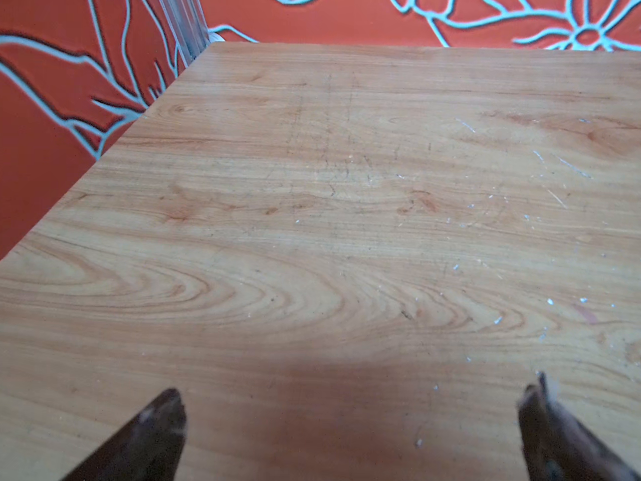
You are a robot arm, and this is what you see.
<question>Is pixel (517,104) or is pixel (385,16) the farther one from the camera?</question>
<answer>pixel (385,16)</answer>
<question>Is pixel (101,197) or is pixel (606,191) the farther one from the camera?</question>
<answer>pixel (101,197)</answer>
<question>Is pixel (529,337) or is pixel (414,65) the farther one from the camera?</question>
<answer>pixel (414,65)</answer>
<question>how about pixel (458,246), is it farther than 0.1 m from the camera
Write 1 for yes and 0 for no.</question>
<answer>1</answer>
<question>Tell me how far it is between pixel (458,246) and pixel (414,65). Give it in metres. Number only.</question>
<answer>0.238</answer>
<question>Kindly provide the distance between pixel (101,197) and pixel (385,16). Give it in metres. Number only.</question>
<answer>0.363</answer>
